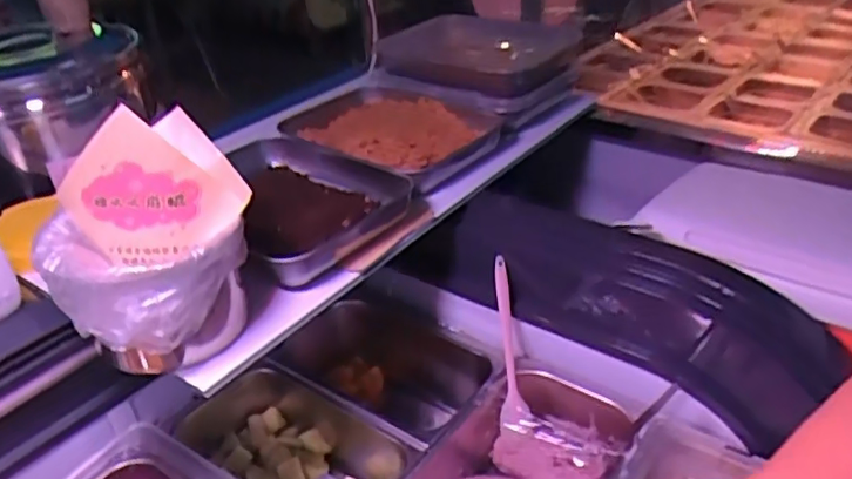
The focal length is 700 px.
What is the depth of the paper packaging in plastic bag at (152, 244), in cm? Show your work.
Edges: (198, 128), (71, 320)
True size ~ 18.3 cm
Size in pixels = sqrt((198 - 71)**2 + (320 - 128)**2) = 230 px
Distance from the camera = focal length * true size / size in pixels = 700 * 18.3 / 230 = 55.7 cm
